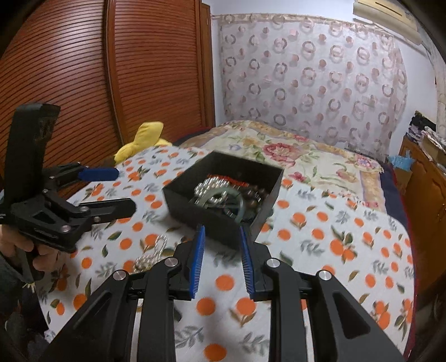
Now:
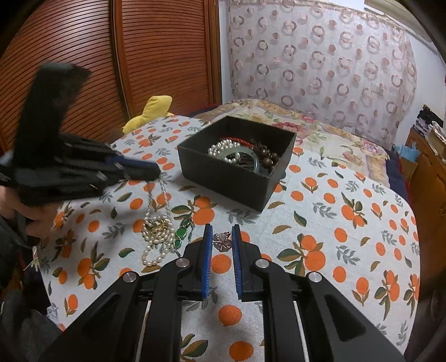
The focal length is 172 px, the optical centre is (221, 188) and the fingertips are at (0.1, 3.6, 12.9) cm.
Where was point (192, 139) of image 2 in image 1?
[177, 179]
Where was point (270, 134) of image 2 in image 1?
[257, 171]
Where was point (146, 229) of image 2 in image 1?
[136, 270]
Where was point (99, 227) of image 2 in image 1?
[91, 264]
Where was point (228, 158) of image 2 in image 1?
[214, 198]
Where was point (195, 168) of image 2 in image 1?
[181, 210]
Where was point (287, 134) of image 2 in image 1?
[275, 171]
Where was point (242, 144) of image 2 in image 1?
[229, 183]
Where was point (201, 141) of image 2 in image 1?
[187, 181]
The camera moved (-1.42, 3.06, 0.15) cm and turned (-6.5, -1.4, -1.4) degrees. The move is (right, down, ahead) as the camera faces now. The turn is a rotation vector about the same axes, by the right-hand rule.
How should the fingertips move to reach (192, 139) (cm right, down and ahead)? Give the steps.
Match in image 1: (177, 179)
Lens distortion: too large to triangulate
Depth by eye ≈ 23.7 cm
Right of the camera ≈ -4.2 cm
Down from the camera ≈ -7.0 cm
From the fingertips = (right, down, depth) - fingertips = (-4.2, -7.0, 23.7) - (0.1, 3.6, 12.9) = (-4.3, -10.6, 10.8) cm
Between the fingers? no
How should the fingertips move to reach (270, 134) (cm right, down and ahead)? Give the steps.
Match in image 1: (257, 171)
Lens distortion: too large to triangulate
Depth by eye ≈ 26.1 cm
Right of the camera ≈ 7.9 cm
Down from the camera ≈ -8.8 cm
From the fingertips = (right, down, depth) - fingertips = (7.9, -8.8, 26.1) - (0.1, 3.6, 12.9) = (7.8, -12.4, 13.2) cm
Between the fingers? no
